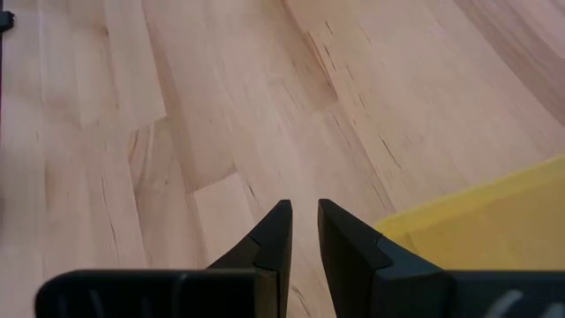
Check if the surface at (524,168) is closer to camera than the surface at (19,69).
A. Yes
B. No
A

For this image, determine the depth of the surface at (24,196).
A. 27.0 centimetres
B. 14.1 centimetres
A

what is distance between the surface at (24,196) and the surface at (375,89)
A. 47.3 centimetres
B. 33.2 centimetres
B

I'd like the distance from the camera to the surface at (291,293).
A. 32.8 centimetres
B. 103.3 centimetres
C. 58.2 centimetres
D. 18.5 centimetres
D

